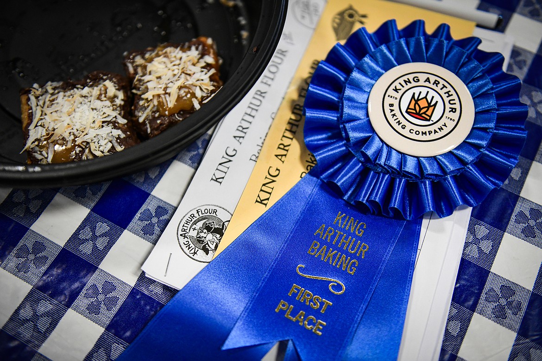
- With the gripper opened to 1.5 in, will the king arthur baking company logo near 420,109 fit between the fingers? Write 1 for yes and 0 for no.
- 0
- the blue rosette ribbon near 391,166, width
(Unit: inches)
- about 4.6 in
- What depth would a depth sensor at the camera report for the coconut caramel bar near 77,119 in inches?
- about 10.1 in
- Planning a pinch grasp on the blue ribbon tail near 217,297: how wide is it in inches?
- about 2.0 in
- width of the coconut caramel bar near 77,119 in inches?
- about 2.3 in
